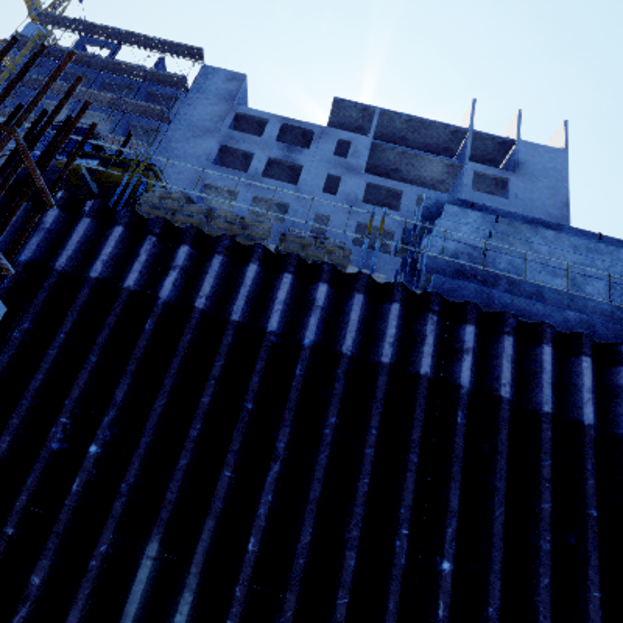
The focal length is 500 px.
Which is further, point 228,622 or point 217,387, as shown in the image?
point 217,387

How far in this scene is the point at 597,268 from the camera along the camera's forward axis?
848 cm

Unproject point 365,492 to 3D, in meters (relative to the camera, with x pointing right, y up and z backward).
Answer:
(0.56, -1.99, -5.76)

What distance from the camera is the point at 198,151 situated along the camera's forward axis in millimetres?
38170

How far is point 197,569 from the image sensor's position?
17.0 feet

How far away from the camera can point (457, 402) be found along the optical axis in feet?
21.0

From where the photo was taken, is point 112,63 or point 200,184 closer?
point 200,184

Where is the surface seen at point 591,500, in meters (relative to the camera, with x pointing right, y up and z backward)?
(3.08, -2.09, -6.12)

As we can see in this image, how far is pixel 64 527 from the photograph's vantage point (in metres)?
5.13

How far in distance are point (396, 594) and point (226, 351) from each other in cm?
316

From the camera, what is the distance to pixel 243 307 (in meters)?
6.55

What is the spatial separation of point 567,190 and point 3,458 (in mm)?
44371

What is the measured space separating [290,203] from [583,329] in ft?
102

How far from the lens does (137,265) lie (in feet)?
21.6

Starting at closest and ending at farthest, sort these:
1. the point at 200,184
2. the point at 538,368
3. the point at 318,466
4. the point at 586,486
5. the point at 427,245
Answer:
the point at 318,466
the point at 586,486
the point at 538,368
the point at 427,245
the point at 200,184

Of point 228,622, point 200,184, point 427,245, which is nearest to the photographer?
point 228,622

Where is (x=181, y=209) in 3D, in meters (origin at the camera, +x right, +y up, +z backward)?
(-2.30, 1.80, -8.44)

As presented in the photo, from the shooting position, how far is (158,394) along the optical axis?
5.87 metres

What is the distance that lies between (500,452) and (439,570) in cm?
151

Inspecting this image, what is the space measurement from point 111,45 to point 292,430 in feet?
156

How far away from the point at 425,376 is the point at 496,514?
1.65 m

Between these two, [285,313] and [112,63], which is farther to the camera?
[112,63]

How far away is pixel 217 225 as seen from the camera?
8.21 m
